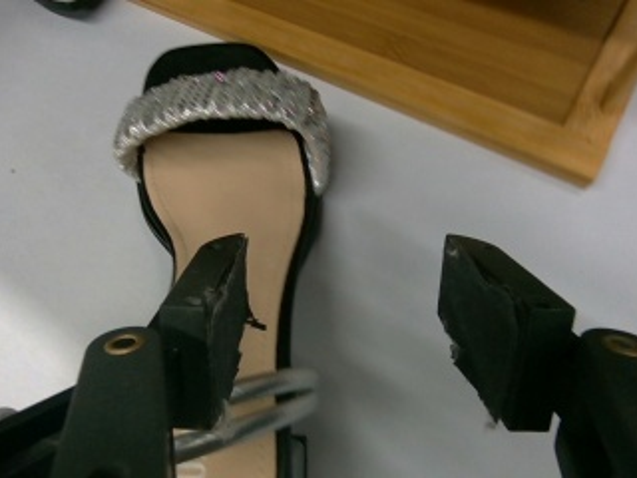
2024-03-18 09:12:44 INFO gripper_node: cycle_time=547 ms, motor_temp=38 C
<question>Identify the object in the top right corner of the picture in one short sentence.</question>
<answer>It is a wooden tray or box.</answer>
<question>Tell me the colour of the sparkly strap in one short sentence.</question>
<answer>The sparkly strap is silver.</answer>
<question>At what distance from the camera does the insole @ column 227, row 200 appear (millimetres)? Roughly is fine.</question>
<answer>193</answer>
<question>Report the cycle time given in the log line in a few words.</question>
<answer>547 ms</answer>
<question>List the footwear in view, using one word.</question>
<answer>Sandal</answer>
